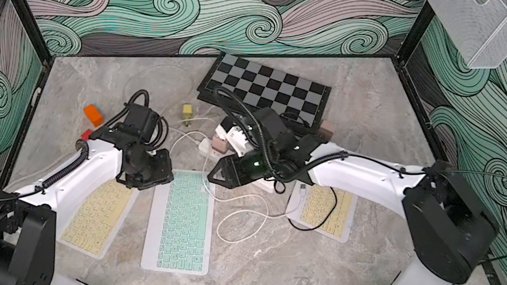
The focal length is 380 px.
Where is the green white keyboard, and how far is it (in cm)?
(178, 239), 85.5 cm
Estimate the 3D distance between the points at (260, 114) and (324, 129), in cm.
37.7
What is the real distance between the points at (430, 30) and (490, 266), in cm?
64.9
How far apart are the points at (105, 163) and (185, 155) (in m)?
0.437
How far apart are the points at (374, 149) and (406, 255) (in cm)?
27.6
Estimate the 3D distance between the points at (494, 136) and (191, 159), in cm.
73.8
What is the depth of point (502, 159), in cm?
87.6
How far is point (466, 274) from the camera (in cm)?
45.0
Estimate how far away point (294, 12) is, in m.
1.164
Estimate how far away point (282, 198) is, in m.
0.927
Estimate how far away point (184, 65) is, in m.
1.216
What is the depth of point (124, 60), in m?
1.234
